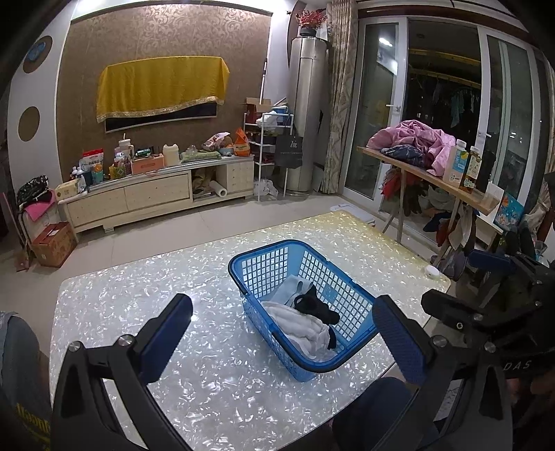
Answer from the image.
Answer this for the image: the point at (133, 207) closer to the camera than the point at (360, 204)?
Yes.
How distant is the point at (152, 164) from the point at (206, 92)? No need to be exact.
0.8 metres.
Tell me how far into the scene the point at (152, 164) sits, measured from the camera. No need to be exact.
1.3 metres.
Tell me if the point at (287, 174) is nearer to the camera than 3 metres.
Yes.
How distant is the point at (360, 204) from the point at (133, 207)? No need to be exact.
2.2 metres.
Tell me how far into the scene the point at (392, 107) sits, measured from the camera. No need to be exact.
1.5 metres.
